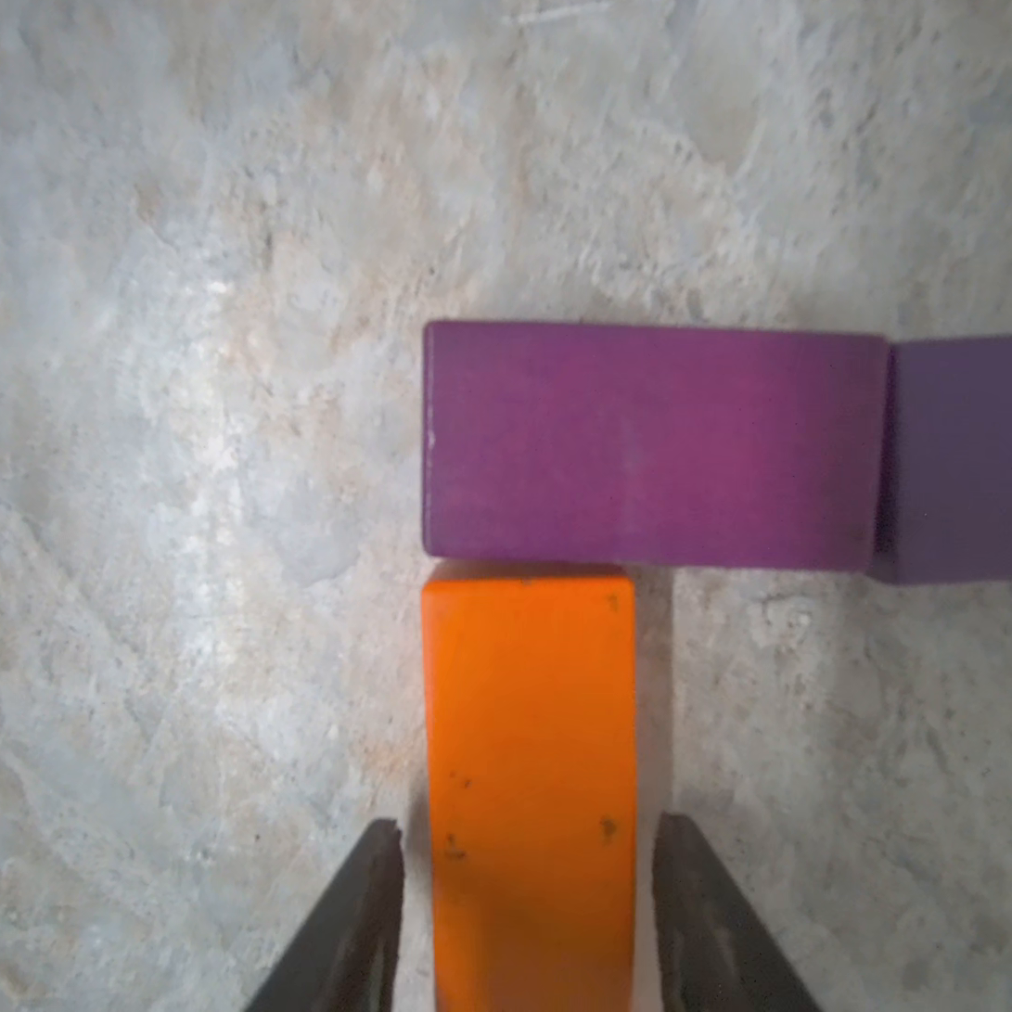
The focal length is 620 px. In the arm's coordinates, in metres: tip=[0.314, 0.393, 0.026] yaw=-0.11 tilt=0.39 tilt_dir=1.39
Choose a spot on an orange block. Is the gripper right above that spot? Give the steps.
Orange block: at (529, 764)
Going straight down, the gripper lands at: (530, 845)
Offset right in the image ≈ -0.001 m
Offset up in the image ≈ 0.018 m
Image right, in the arm's axes = (cos(yaw), sin(yaw)) = (cos(-0.11), sin(-0.11)) = (0.994, -0.110)
Image up, in the arm's axes = (-sin(yaw), cos(yaw)) = (0.110, 0.994)
Move = offset right × image right + offset up × image up = -0.001 × (0.994, -0.110) + 0.018 × (0.110, 0.994) = (0.001, 0.018) m
Target = tip + move = (0.314, 0.393) + (0.001, 0.018) = (0.315, 0.411) m
Distance to move = √(0.001² + 0.018²) = 0.018 m
Lined up (within 0.02 m)? 0.018 < 0.02, so yes
